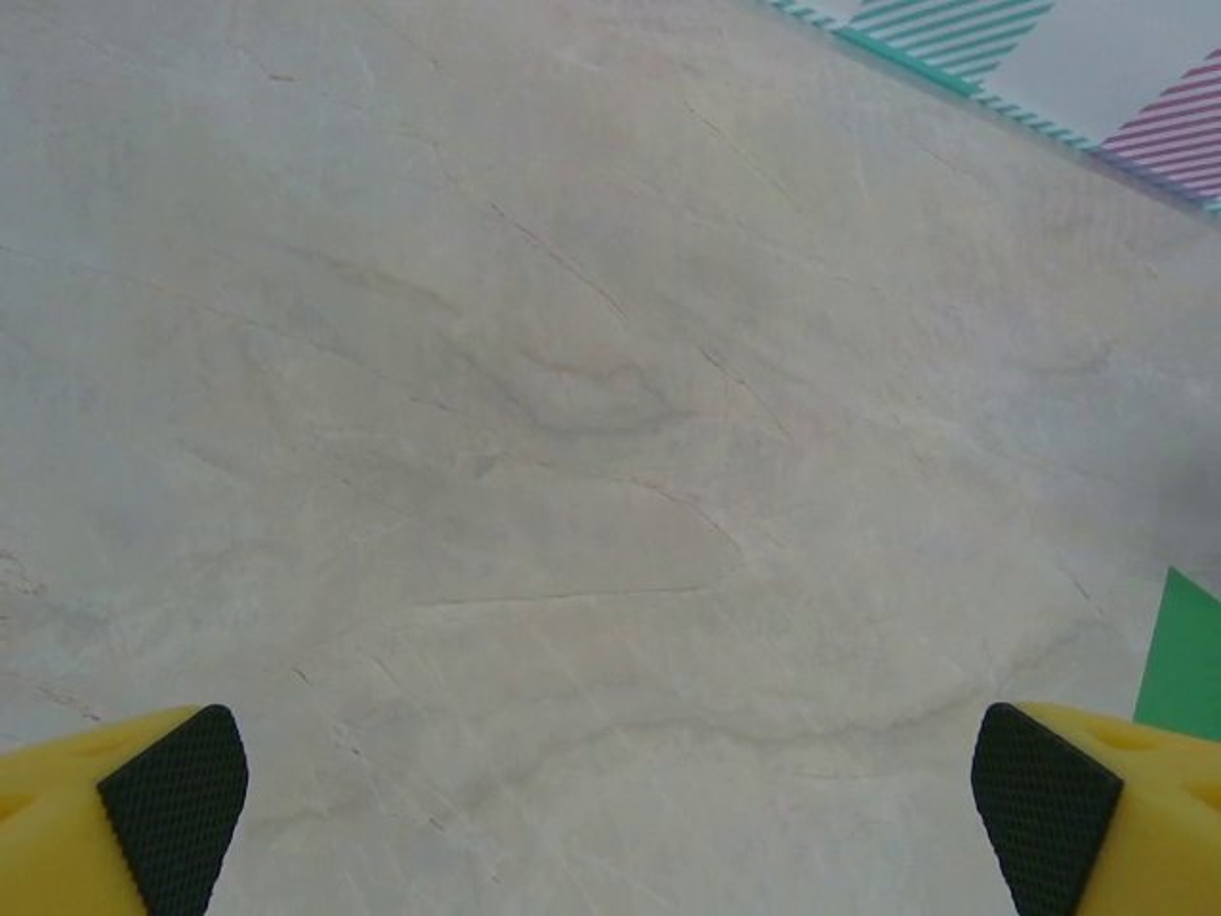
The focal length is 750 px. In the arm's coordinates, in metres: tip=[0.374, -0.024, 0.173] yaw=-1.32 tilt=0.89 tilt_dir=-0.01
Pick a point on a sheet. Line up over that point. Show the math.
Sheet: at (1187, 659)
Spot straight below the gripper: (450, 762)
Gap right in the picture ≈ 0.314 m
Gap up in the picture ≈ 0.041 m
Picture right, in the arm's axes = (cos(yaw), sin(yaw)) = (cos(-1.32), sin(-1.32)) = (0.248, -0.969)
Picture up, in the arm's axes = (-sin(yaw), cos(yaw)) = (0.969, 0.248)
Move = gap right × picture right + gap up × picture up = 0.314 × (0.248, -0.969) + 0.041 × (0.969, 0.248) = (0.118, -0.294) m
Goal = tip + move = (0.374, -0.024) + (0.118, -0.294) = (0.492, -0.318) m
Distance to move = √(0.118² + (-0.294)²) = 0.317 m
Lined up before moving (within 0.02 m)? 0.317 ≥ 0.02, so no
